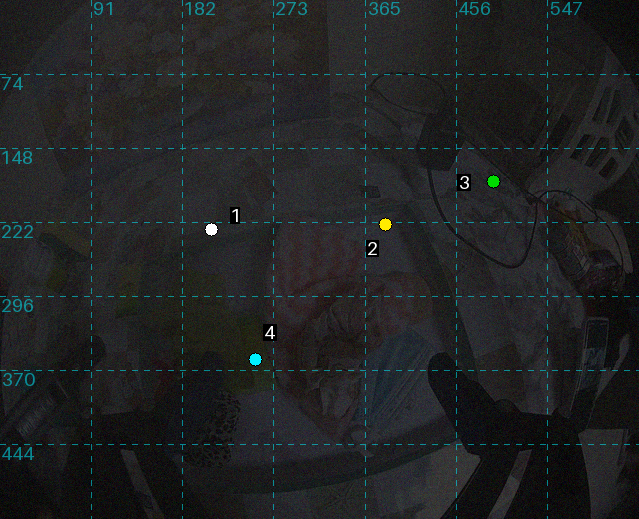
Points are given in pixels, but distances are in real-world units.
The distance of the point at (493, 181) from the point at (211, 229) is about 42cm.
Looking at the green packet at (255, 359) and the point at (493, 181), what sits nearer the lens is the green packet at (255, 359).
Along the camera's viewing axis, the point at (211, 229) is 26cm out.
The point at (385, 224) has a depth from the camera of 26cm.
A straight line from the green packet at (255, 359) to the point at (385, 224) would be 19cm long.
